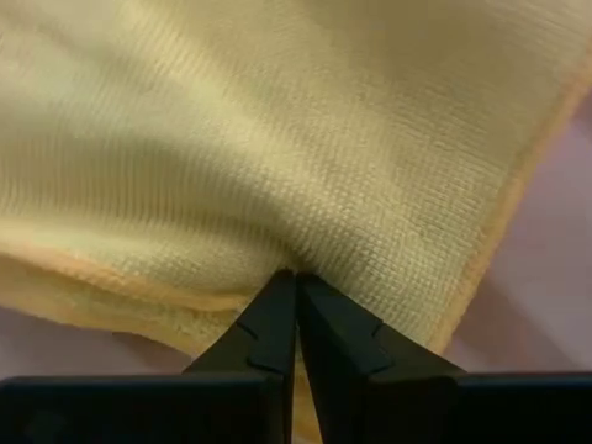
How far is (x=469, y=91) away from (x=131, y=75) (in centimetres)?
8.2

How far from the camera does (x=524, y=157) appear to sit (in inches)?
3.90

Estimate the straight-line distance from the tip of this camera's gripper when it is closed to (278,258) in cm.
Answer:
1.5

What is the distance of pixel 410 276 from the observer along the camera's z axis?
3.87 inches

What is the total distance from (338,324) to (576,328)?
7.3 centimetres

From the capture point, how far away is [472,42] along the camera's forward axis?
0.313ft

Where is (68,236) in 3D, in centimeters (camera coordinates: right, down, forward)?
(-5.7, 0.4, 9.5)

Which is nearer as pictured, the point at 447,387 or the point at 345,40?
the point at 447,387

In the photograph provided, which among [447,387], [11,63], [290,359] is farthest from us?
[11,63]

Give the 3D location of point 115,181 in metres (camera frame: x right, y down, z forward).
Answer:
(-0.045, -0.010, 0.096)

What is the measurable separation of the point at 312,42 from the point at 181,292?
0.070 m

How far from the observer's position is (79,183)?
0.096m

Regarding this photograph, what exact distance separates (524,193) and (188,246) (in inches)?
3.37

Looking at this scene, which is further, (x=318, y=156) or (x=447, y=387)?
(x=318, y=156)

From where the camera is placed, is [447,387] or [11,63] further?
[11,63]

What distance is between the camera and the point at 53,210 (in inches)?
3.82

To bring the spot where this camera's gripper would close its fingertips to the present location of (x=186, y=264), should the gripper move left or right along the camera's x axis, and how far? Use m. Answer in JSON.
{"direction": "left", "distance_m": 0.029}

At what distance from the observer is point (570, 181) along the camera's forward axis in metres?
0.105

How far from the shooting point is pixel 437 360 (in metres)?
0.065

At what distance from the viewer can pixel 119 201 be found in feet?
0.320

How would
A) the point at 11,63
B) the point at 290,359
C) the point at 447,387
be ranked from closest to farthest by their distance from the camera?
1. the point at 447,387
2. the point at 290,359
3. the point at 11,63

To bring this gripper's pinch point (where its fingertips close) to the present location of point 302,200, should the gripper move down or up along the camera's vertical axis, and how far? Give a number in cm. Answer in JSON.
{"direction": "up", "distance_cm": 2.3}

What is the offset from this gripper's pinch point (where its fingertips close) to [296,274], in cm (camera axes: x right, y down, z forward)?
(-0.3, -0.5, -0.6)

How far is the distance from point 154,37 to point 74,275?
0.200 ft

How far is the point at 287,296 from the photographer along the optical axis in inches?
3.48

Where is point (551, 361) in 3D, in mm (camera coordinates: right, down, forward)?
(67, 37, 109)
